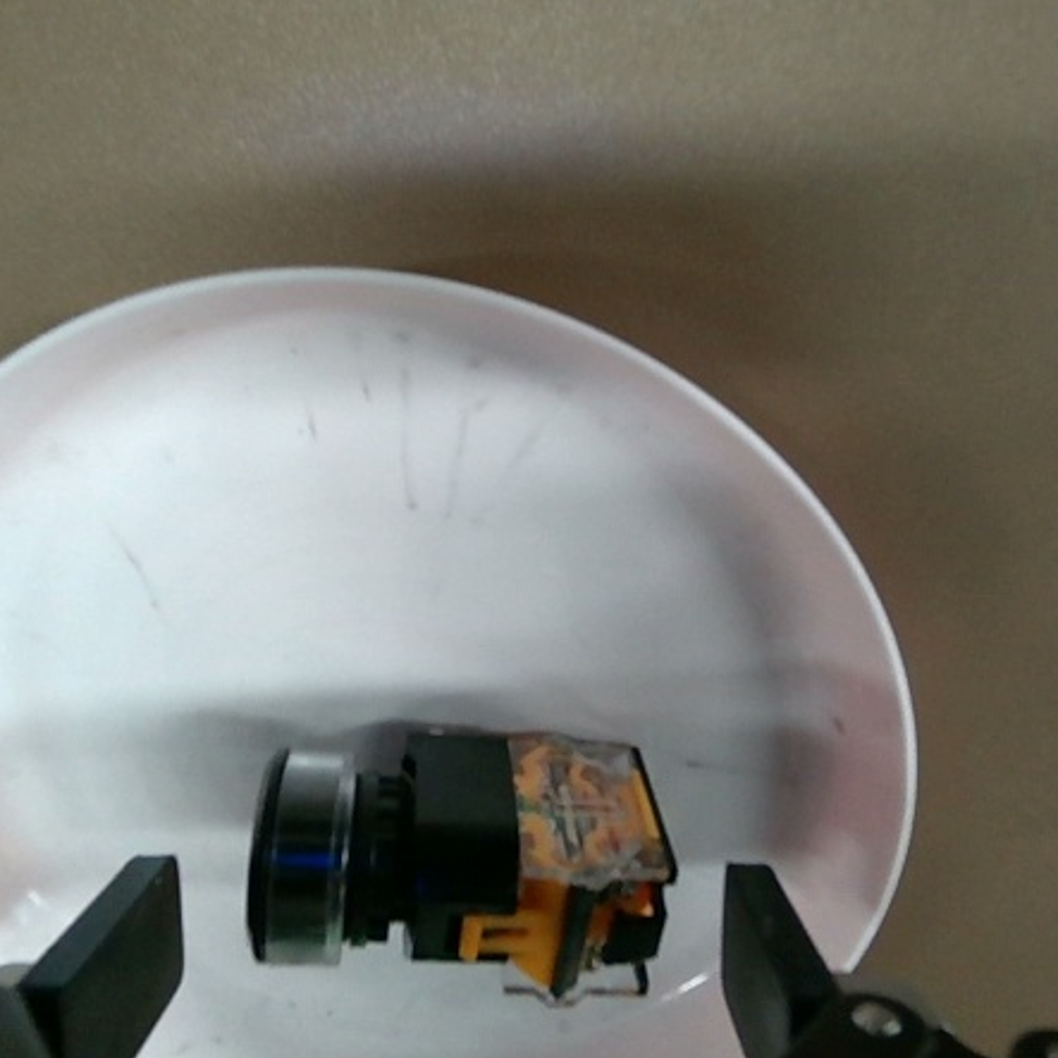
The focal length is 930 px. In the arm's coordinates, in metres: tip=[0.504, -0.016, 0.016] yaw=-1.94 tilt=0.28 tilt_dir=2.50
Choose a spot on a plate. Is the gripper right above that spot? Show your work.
Plate: pixel (263, 509)
Where the gripper would land: (460, 885)
Error right in the image ≈ -0.034 m
Error up in the image ≈ 0.064 m
Image right, in the arm's axes = (cos(yaw), sin(yaw)) = (cos(-1.94), sin(-1.94)) = (-0.361, -0.933)
Image up, in the arm's axes = (-sin(yaw), cos(yaw)) = (0.933, -0.361)
Move = error right * image right + error up * image up = -0.034 * (-0.361, -0.933) + 0.064 * (0.933, -0.361) = (0.072, 0.009) m
Target = tip + move = (0.504, -0.016) + (0.072, 0.009) = (0.576, -0.007) m
Distance to move = sqrt(0.072^2 + 0.009^2) = 0.073 m
Lined up (within 0.02 m)? 0.073 >= 0.02, so no
